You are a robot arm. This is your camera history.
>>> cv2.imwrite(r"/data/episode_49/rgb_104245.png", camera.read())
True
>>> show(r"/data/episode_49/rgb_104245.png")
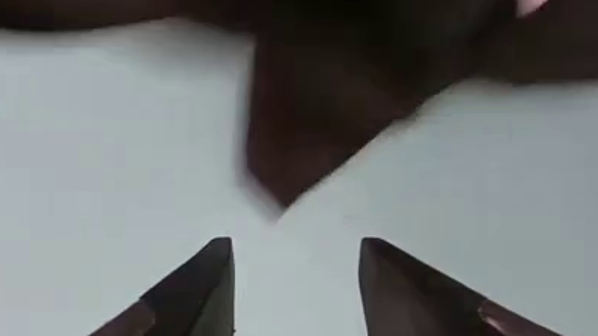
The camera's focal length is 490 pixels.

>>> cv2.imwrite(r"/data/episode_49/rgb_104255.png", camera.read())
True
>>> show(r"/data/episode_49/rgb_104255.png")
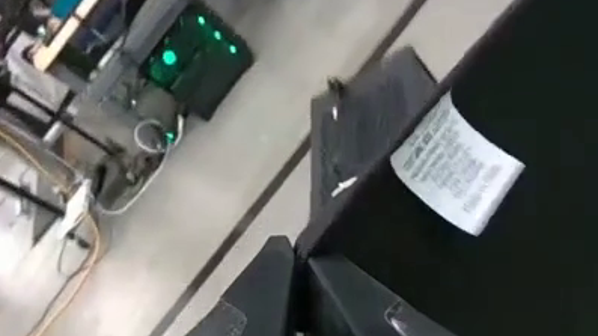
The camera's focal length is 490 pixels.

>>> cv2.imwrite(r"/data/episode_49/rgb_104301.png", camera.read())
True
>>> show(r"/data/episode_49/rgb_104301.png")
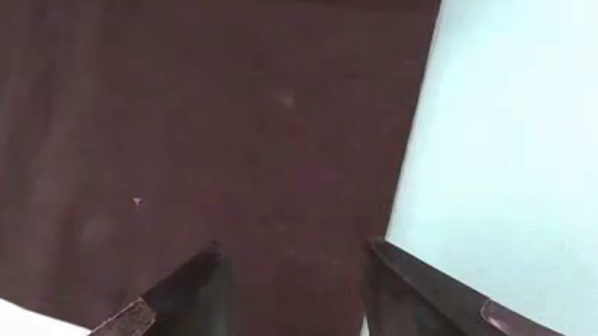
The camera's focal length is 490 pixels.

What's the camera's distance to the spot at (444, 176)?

The camera is 14.5cm from the spot at (444, 176).

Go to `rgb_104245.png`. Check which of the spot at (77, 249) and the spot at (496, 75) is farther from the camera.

The spot at (77, 249) is the more distant one.

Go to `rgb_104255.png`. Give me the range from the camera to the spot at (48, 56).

It's 232.6cm away.

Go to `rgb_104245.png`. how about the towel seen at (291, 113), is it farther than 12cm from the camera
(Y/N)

Y

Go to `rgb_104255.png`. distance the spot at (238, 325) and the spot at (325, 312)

About 1.9cm, straight-line.

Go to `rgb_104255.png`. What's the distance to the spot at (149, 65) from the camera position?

Looks like 228.2cm.

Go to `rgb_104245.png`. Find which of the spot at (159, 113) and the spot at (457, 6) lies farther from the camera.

The spot at (159, 113) is the farther one.

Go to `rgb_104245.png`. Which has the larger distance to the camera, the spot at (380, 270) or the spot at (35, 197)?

Farther: the spot at (35, 197)

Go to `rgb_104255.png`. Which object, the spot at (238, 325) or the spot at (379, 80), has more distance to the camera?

The spot at (379, 80) is farther.

